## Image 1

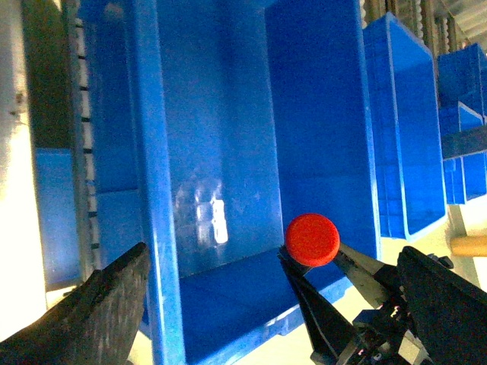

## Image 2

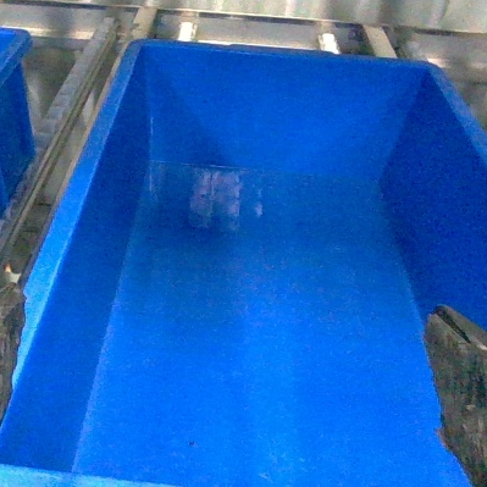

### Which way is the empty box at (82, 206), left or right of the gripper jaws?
Left

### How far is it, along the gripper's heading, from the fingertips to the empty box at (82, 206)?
25.0 cm

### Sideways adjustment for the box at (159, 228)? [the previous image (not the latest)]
Left by 6.2 cm

